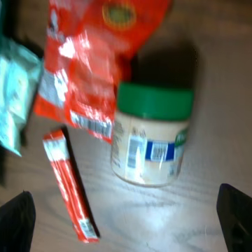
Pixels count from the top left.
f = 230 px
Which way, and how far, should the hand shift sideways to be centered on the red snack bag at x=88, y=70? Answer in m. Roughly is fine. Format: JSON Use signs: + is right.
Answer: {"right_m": -0.03}
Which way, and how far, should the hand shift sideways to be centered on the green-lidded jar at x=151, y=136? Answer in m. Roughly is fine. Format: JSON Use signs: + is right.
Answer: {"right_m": 0.02}
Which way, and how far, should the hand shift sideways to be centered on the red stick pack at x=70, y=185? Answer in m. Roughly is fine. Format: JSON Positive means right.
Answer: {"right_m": -0.06}
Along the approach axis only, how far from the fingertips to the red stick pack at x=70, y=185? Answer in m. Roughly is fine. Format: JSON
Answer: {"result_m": 0.15}
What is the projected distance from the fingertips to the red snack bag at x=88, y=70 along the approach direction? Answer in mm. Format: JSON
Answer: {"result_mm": 136}
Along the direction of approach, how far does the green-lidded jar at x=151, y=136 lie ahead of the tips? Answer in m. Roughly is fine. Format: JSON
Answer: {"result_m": 0.09}
